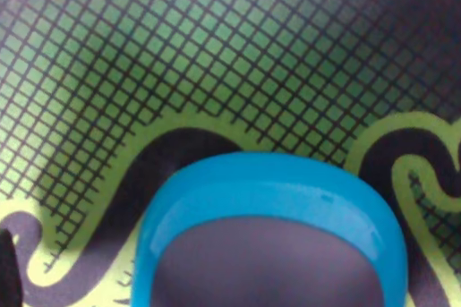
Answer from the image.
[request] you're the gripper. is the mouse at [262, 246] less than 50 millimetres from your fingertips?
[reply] Yep.
